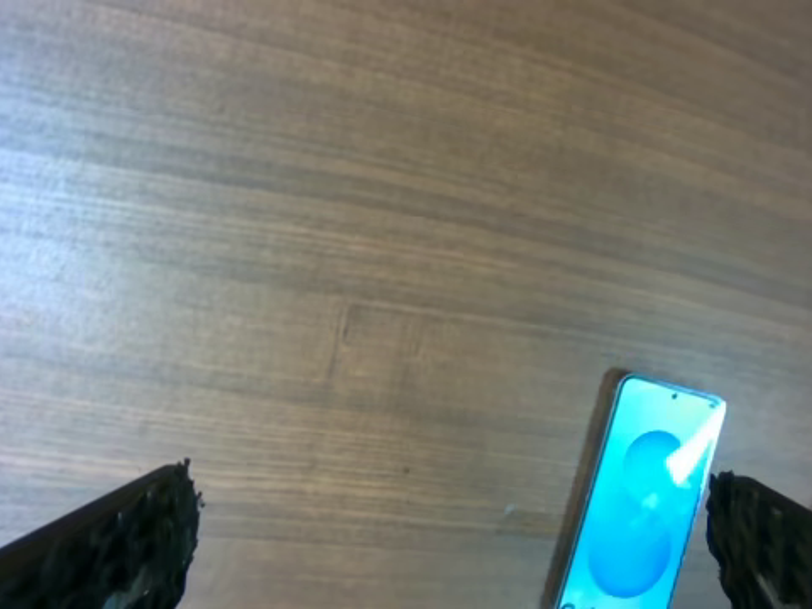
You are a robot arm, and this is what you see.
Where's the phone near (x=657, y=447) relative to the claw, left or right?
right
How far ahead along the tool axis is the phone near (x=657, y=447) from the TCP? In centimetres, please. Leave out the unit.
16.9
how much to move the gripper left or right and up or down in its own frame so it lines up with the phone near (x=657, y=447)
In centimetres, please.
10.8 right; 13.3 down
